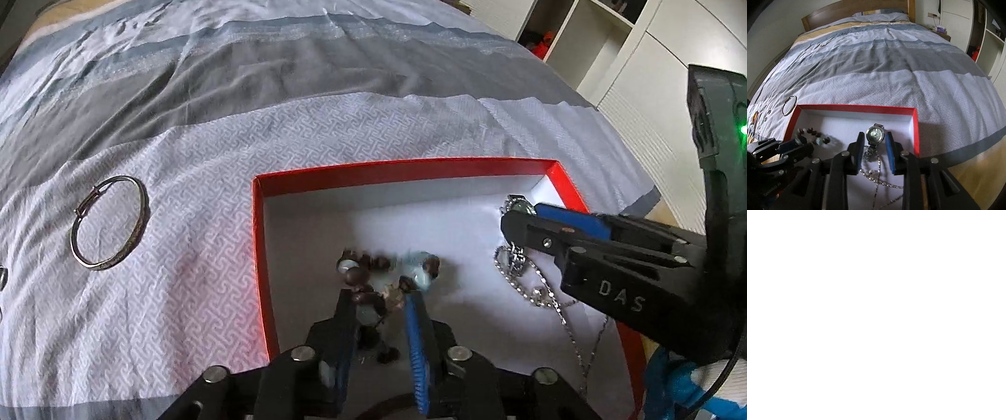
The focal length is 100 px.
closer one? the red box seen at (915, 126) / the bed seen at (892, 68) red box
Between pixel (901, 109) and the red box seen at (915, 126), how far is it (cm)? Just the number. 2.7
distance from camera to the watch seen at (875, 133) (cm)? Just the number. 11.9
